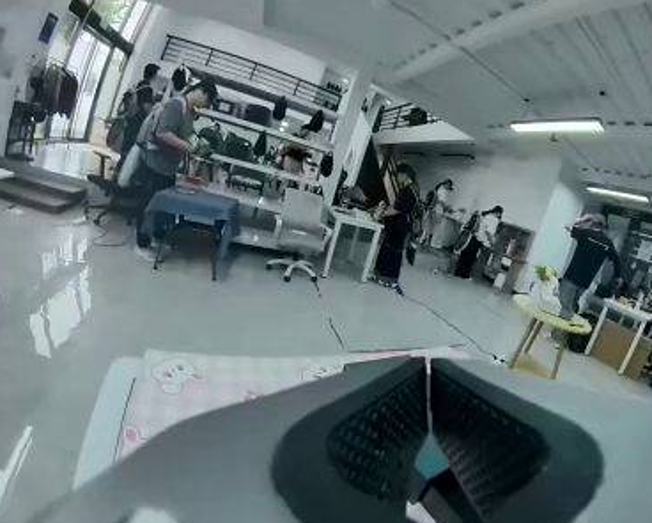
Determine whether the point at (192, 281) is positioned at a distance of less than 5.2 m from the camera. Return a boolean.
True

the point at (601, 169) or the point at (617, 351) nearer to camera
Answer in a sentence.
Of the point at (601, 169) and the point at (617, 351), the camera is closer to the point at (617, 351).

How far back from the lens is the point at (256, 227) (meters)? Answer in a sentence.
The point at (256, 227) sits 3.56 m from the camera.

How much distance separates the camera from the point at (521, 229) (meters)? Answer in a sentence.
The photo places the point at (521, 229) at a depth of 3.67 m.

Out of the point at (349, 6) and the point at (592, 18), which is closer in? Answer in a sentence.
In the comparison between the point at (349, 6) and the point at (592, 18), the closer to the camera is the point at (592, 18).

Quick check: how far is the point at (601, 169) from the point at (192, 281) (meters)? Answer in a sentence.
The real-world distance between the point at (601, 169) and the point at (192, 281) is approximately 6.00 m.

